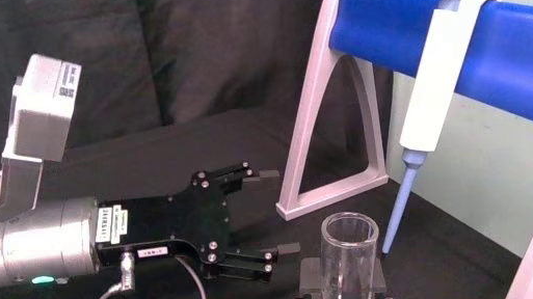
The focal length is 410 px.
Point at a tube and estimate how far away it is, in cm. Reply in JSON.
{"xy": [349, 235], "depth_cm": 14.6}
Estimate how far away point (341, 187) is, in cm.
54.7
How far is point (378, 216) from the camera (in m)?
0.51
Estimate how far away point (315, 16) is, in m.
0.79
